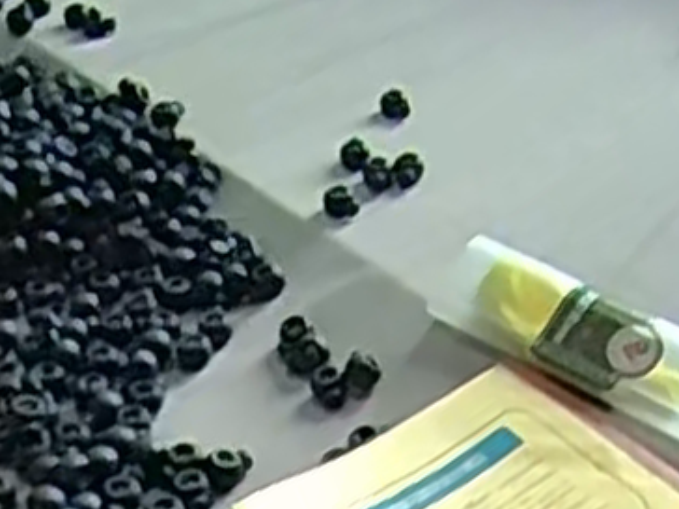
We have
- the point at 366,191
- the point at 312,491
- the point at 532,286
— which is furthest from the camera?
the point at 366,191

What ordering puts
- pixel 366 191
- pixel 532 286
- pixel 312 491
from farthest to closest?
pixel 366 191 > pixel 532 286 > pixel 312 491

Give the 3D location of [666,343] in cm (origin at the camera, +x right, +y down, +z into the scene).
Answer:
(13.6, 3.7, 56.6)

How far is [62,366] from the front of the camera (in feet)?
2.012

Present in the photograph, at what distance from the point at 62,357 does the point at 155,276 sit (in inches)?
2.70

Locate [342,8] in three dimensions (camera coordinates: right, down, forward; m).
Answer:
(0.003, -0.159, 0.911)

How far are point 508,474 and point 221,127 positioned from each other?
0.304 m

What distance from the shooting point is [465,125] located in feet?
2.530

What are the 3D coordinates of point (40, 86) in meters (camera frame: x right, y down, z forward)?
(-0.165, -0.093, 0.803)

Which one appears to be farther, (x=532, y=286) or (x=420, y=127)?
(x=420, y=127)

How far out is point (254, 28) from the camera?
88.0 cm

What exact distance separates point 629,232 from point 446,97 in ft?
0.547

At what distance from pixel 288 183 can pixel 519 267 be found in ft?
0.523

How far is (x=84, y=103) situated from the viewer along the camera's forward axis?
0.777 m

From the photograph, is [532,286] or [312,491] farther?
[532,286]

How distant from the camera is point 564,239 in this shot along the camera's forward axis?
2.185 feet

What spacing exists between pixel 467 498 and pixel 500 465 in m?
0.022

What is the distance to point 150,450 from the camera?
56.4 cm

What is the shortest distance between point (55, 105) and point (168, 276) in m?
0.153

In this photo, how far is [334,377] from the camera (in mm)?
601

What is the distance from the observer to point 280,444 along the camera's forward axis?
1.893ft

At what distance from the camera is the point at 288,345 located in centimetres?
62.4
